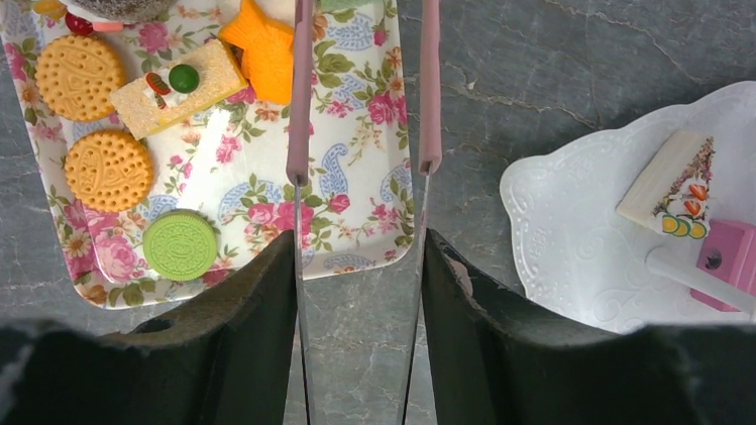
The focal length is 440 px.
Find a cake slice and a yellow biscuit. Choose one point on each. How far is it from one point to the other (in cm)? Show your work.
Cake slice: at (665, 198), depth: about 29.0 cm
Yellow biscuit: at (80, 74), depth: about 23.5 cm
Offset across the image: about 36.2 cm
Depth offset = 29.0 - 23.5 = 5.5 cm
Total distance = sqrt(offset across the image^2 + depth offset^2) = sqrt(36.2^2 + 5.5^2) = 36.6 cm
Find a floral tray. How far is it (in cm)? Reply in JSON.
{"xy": [220, 154], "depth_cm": 26.9}
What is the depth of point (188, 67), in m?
0.217
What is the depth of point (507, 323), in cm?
7.3
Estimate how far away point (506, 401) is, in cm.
6.1
